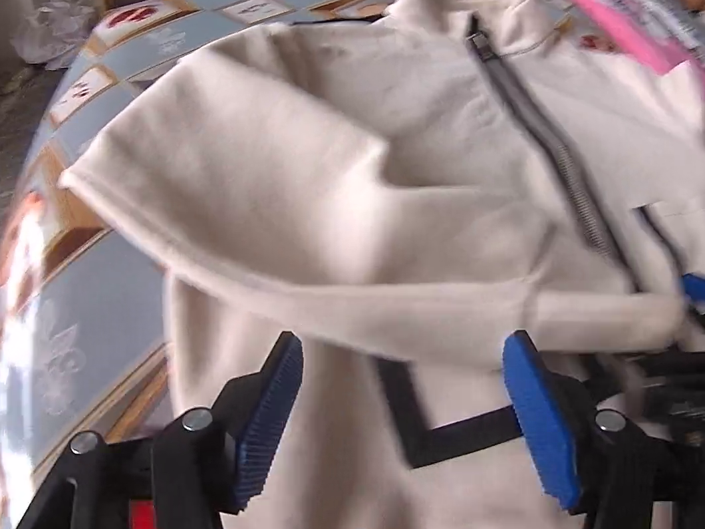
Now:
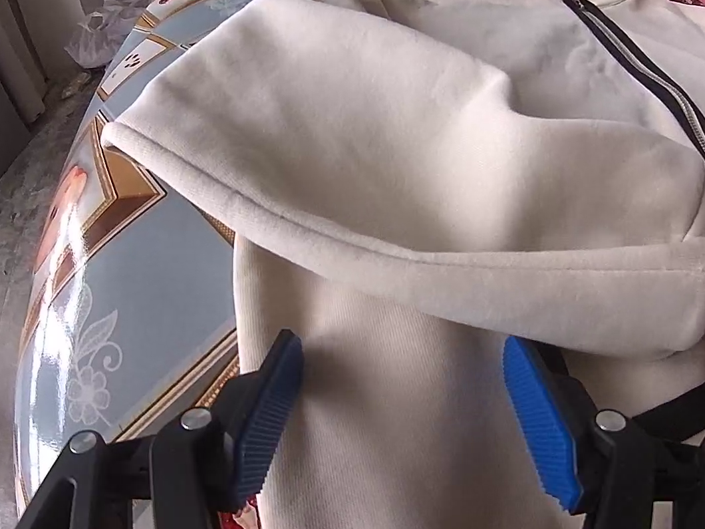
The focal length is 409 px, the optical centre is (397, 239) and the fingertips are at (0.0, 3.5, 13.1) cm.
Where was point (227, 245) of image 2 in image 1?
[159, 275]
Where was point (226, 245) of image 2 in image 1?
[159, 274]
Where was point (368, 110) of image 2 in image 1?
[271, 172]
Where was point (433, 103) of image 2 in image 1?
[323, 167]
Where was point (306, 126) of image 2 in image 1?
[223, 184]
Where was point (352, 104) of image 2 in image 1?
[259, 166]
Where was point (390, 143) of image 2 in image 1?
[285, 200]
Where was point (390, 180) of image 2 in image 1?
[283, 230]
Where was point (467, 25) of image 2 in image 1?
[371, 80]
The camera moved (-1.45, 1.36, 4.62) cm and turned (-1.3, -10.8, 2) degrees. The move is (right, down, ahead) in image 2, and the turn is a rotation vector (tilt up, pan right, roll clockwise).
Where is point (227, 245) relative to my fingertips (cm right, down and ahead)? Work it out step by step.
Match in image 1: (159, 275)
Lens distortion: too large to triangulate
Depth ~ 14.0 cm
Right of the camera ~ -6.2 cm
Down from the camera ~ 0.2 cm
Offset = (right, down, depth) - fingertips = (-6.2, 0.2, 14.0) - (0.0, 3.5, 13.1) = (-6.2, -3.3, 0.9) cm
Is that point where the fingertips would close? no
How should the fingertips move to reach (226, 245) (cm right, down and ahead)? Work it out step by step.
Match in image 1: (159, 274)
Lens distortion: too large to triangulate
Depth ~ 14.0 cm
Right of the camera ~ -6.2 cm
Down from the camera ~ 0.2 cm
Offset = (right, down, depth) - fingertips = (-6.2, 0.2, 14.0) - (0.0, 3.5, 13.1) = (-6.2, -3.3, 0.9) cm
Is that point where the fingertips would close? no
